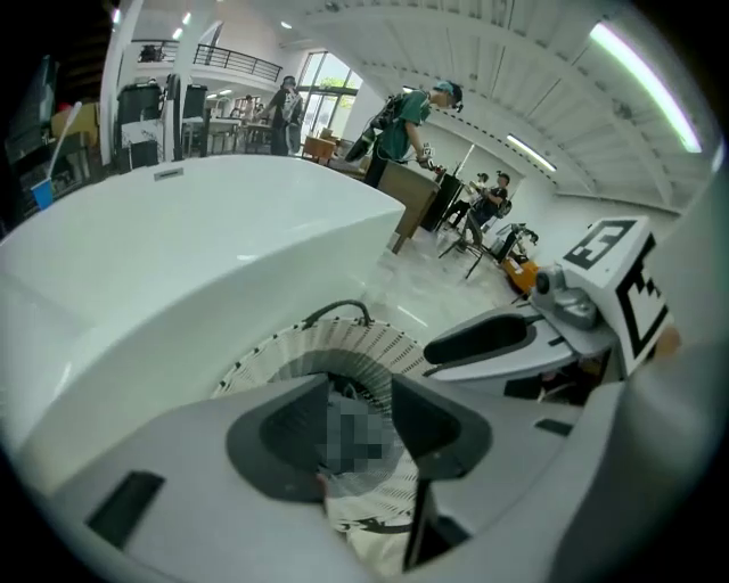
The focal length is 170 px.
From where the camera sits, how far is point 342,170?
12.709 ft

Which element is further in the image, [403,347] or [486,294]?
[486,294]

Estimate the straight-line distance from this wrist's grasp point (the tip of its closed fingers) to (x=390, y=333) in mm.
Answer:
291

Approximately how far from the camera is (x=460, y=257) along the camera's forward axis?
8.217 feet

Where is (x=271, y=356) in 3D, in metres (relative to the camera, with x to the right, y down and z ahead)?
(-0.168, 0.123, 0.285)

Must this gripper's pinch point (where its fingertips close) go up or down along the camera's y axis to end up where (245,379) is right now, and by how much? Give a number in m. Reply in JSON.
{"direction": "down", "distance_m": 0.097}

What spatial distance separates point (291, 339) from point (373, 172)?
165.8 centimetres

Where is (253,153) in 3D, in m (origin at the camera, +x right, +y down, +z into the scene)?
(-1.692, -2.154, 1.968)

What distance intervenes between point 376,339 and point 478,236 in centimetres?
196.0

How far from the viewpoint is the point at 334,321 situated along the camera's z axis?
13.68 inches

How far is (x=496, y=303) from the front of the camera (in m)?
1.86

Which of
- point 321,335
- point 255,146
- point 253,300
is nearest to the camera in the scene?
point 253,300

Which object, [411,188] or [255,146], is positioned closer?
[411,188]

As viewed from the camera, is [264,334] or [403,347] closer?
[264,334]

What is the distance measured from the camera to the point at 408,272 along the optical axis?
4.920 ft

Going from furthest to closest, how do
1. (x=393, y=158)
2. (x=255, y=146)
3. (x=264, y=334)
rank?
(x=255, y=146) > (x=393, y=158) > (x=264, y=334)

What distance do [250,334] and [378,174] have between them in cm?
167.5

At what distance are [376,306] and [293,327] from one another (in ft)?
2.55

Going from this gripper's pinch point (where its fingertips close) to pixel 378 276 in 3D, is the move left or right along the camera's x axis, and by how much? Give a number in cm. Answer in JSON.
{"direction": "right", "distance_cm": 11.8}

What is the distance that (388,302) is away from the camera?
1120mm

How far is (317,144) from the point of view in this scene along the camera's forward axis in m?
2.81

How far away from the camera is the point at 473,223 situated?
1.70 meters

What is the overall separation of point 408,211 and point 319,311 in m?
1.43

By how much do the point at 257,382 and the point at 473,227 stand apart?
2.25 metres

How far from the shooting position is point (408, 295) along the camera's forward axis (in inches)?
49.41

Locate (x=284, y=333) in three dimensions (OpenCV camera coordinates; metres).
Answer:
(-0.136, 0.074, 0.280)

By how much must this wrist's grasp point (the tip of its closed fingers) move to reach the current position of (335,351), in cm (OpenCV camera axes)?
(-7.9, 10.8, 32.8)
